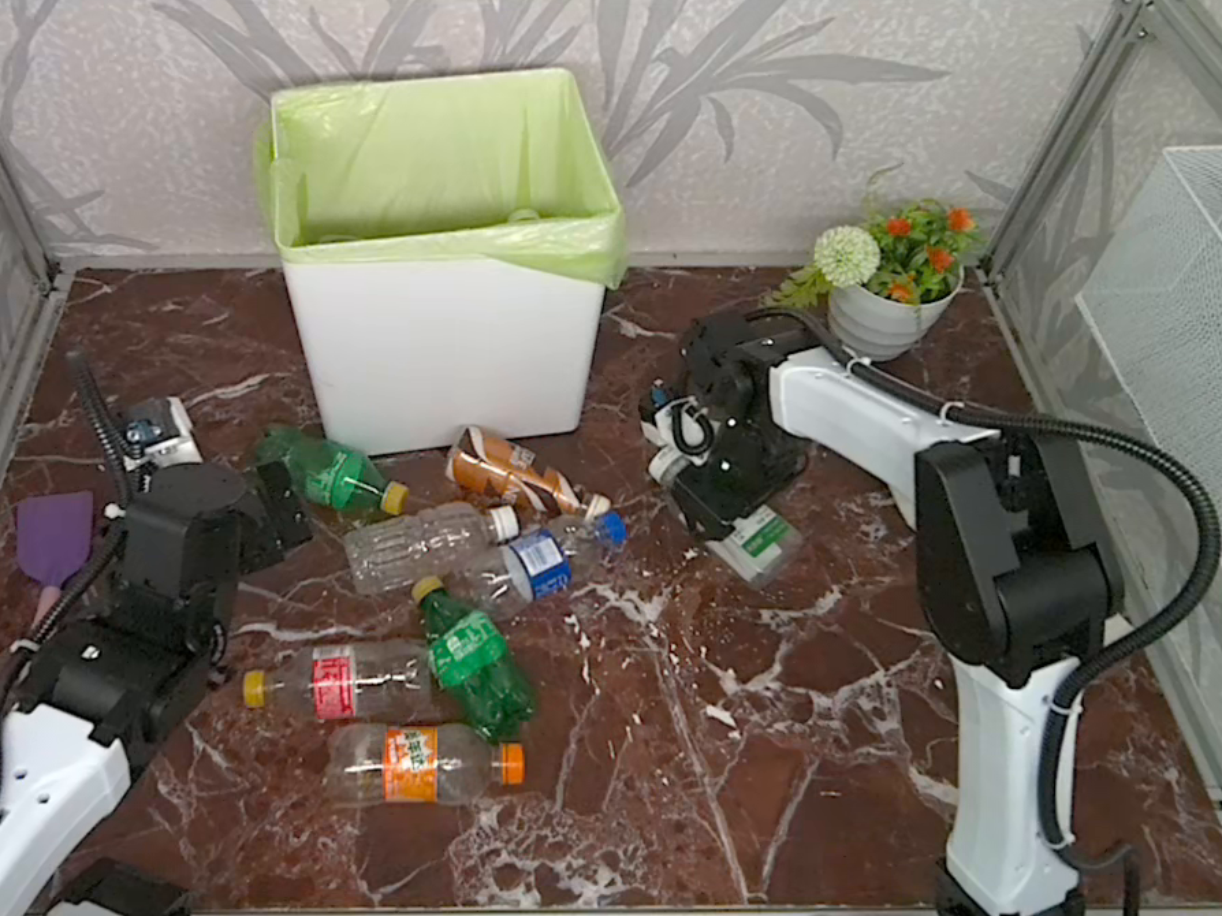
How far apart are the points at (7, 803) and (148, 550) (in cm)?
14.3
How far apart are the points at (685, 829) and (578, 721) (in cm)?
12.0
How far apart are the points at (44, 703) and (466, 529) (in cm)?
46.3
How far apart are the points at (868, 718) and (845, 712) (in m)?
0.02
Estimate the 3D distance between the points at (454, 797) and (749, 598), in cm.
33.4
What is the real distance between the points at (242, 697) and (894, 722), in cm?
56.9
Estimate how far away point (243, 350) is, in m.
1.16
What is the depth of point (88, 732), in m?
0.52
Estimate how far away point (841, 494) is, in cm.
103.5
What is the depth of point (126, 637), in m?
0.58
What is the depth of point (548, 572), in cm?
92.4
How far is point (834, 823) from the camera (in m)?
0.83
